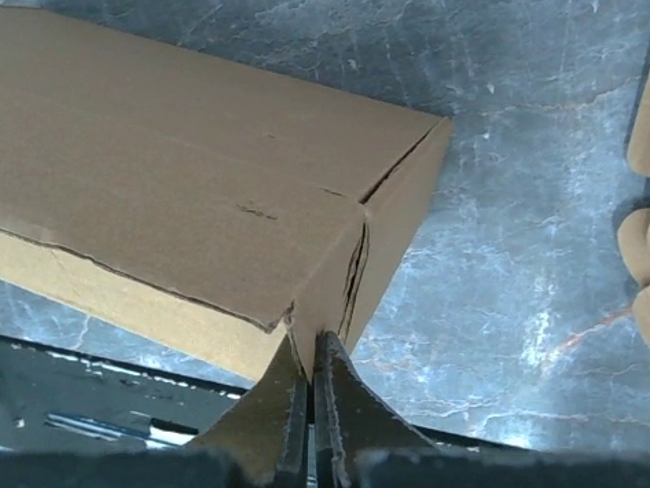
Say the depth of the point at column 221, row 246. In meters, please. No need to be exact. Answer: about 0.13 m
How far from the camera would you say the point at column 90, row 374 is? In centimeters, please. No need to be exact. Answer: about 46 cm
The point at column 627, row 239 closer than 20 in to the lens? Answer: yes
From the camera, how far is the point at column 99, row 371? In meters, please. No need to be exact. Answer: about 0.46 m
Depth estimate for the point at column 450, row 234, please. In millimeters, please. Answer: about 339 mm
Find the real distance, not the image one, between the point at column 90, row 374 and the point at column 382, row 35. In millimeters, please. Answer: about 335 mm
